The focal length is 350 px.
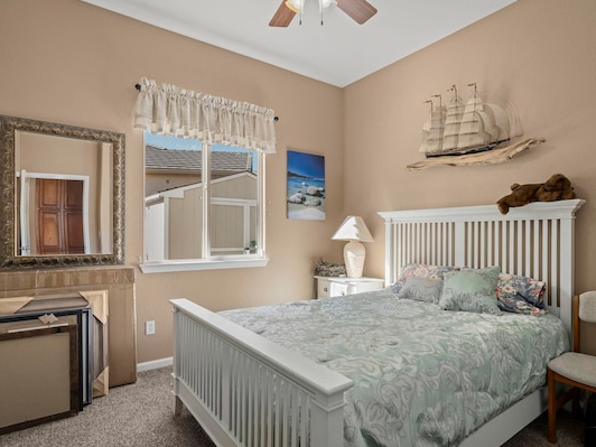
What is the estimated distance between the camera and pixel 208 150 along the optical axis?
3.50 meters

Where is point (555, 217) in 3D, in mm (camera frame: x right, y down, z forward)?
(1814, -39, 2374)

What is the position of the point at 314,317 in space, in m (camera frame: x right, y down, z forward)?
(0.11, 0.60, 2.22)

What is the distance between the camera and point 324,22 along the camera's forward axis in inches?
122

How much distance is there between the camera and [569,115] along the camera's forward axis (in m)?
2.41

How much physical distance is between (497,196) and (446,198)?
18.9 inches

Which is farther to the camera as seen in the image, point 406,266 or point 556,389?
point 406,266

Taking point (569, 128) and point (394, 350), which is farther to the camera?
point (569, 128)

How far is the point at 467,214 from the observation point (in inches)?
116

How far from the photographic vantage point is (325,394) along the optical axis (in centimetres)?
104

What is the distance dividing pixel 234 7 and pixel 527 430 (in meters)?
3.70

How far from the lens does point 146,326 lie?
3.13m

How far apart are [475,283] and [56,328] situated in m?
2.82

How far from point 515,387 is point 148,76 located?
3532 millimetres

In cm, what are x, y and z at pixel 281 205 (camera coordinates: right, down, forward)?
(-17, -20, 390)

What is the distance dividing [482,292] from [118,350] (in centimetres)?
276

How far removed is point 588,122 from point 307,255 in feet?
9.17

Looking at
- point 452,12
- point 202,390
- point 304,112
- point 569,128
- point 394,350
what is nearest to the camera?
point 394,350

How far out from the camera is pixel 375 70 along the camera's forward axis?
3.96 metres

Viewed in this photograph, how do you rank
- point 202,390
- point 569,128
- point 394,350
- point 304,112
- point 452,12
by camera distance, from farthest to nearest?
point 304,112
point 452,12
point 569,128
point 202,390
point 394,350

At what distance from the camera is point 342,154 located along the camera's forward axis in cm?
444

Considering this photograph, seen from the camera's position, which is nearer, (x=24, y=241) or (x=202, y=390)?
(x=202, y=390)

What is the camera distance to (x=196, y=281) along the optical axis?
3.38 metres
